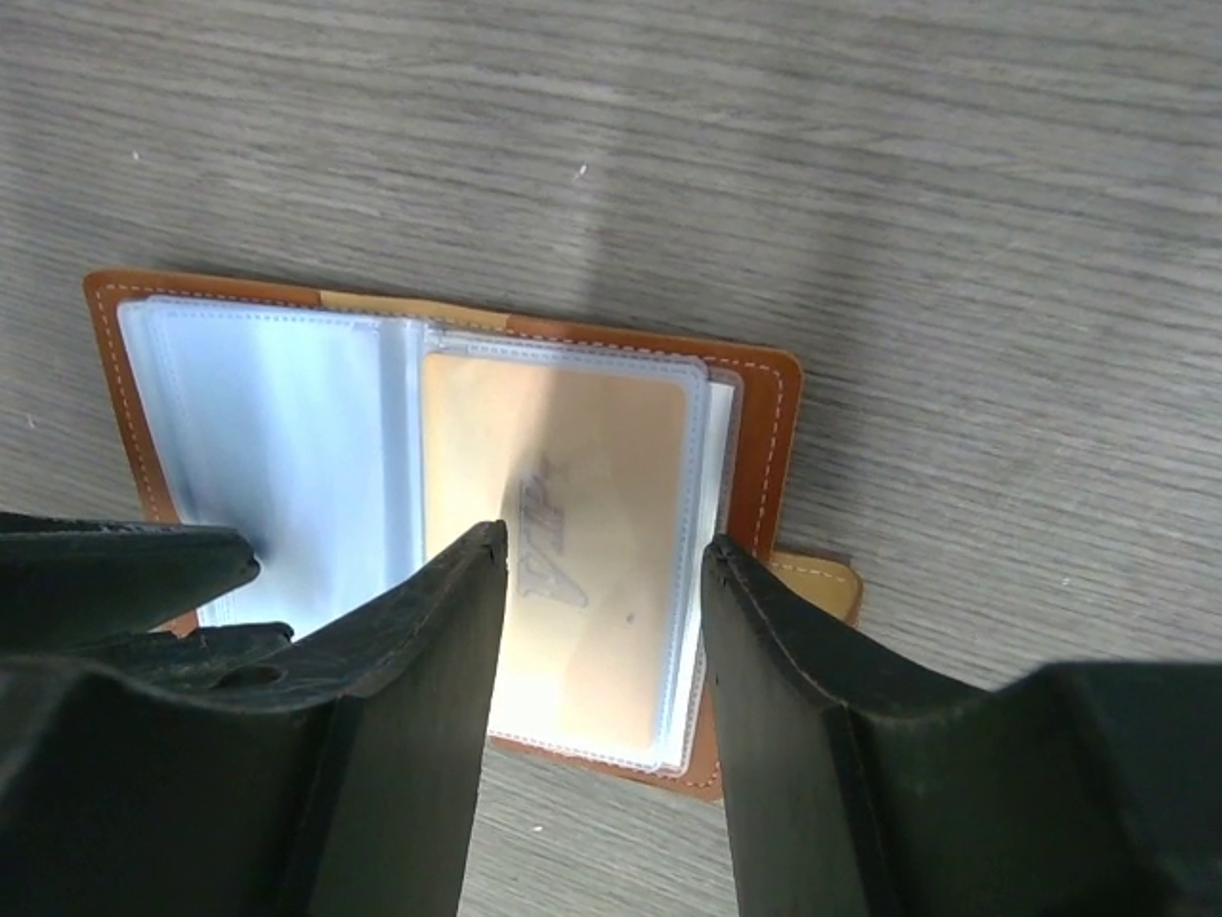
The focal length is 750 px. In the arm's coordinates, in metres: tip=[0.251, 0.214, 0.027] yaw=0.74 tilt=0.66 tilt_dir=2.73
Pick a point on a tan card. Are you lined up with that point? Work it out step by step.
Tan card: pixel (562, 453)
Going straight down, the gripper lands at: (609, 537)
Gap right in the picture ≈ -0.010 m
Gap up in the picture ≈ 0.017 m
Picture right, in the arm's axes = (cos(yaw), sin(yaw)) = (cos(0.74), sin(0.74)) = (0.738, 0.674)
Picture up, in the arm's axes = (-sin(yaw), cos(yaw)) = (-0.674, 0.738)
Move = gap right × picture right + gap up × picture up = -0.010 × (0.738, 0.674) + 0.017 × (-0.674, 0.738) = (-0.019, 0.006) m
New position = tip + move = (0.251, 0.214) + (-0.019, 0.006) = (0.232, 0.220) m
Length of the move = √((-0.019)² + 0.006²) = 0.01992 m
Lined up (within 0.02 m)? 0.01992 < 0.02, so yes
